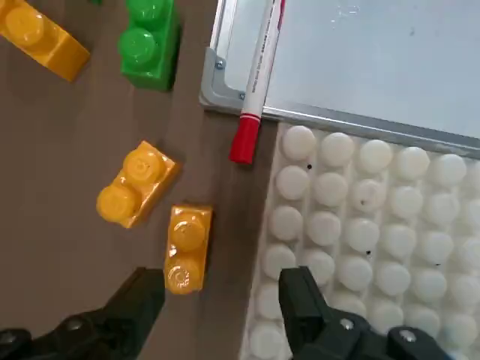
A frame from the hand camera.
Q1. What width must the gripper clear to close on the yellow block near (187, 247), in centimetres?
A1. 3.1 centimetres

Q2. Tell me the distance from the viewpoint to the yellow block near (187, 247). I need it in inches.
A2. 8.1 inches

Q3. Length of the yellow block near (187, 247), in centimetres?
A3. 6.5 centimetres

